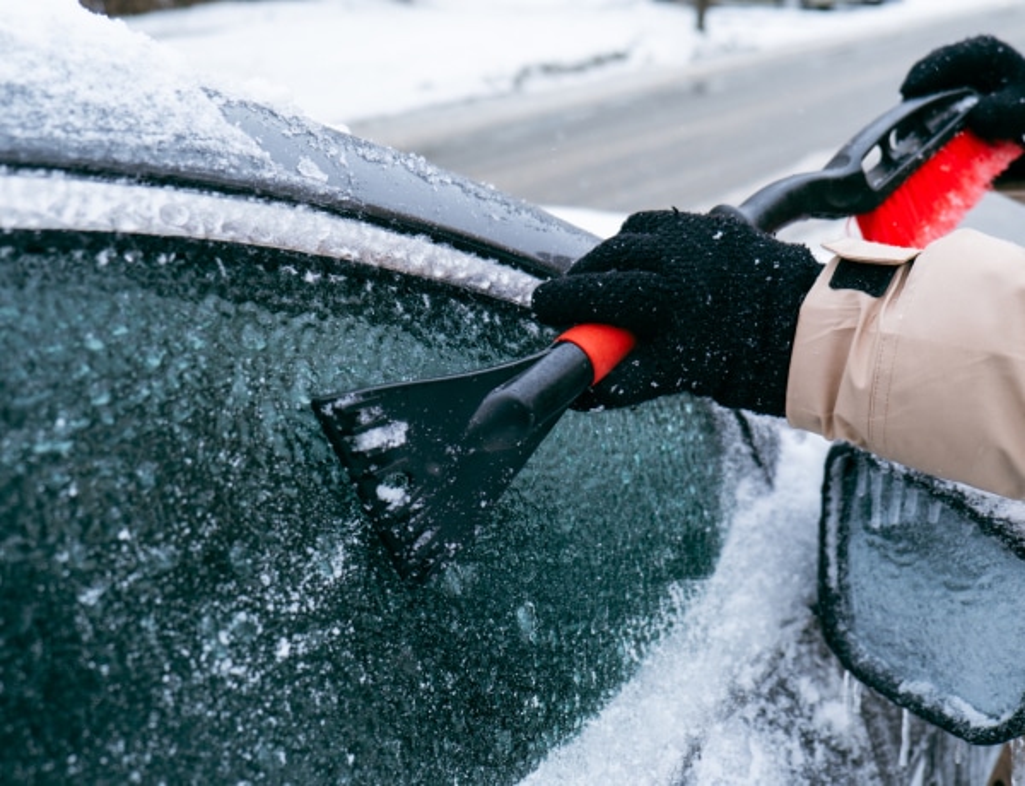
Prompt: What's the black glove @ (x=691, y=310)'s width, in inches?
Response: 4.3 in

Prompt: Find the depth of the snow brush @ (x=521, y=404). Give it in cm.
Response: 68.0 cm

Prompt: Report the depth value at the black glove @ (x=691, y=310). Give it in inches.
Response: 33.7 in

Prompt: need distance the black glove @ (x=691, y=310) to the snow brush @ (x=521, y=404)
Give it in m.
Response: 0.214 m

